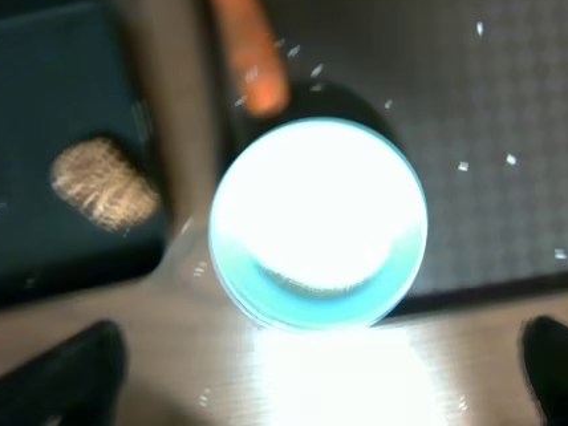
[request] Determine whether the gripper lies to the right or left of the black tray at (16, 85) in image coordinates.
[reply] right
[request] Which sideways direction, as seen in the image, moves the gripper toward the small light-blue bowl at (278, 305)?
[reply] left
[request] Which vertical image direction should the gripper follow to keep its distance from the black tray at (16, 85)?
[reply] down
